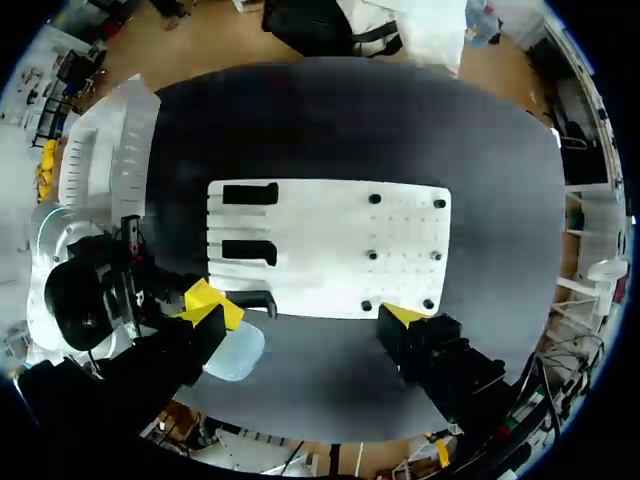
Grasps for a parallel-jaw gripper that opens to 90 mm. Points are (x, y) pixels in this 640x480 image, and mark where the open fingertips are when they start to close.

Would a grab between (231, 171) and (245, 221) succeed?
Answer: Yes

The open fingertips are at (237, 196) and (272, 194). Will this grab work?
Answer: No

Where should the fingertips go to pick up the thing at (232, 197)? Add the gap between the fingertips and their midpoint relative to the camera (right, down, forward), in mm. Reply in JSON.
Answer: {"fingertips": [[253, 214], [254, 177]], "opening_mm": 42, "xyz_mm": [-60, -42, 229]}

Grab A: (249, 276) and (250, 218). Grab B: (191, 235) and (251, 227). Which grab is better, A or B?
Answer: A

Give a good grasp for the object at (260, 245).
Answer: [[253, 230], [253, 266]]

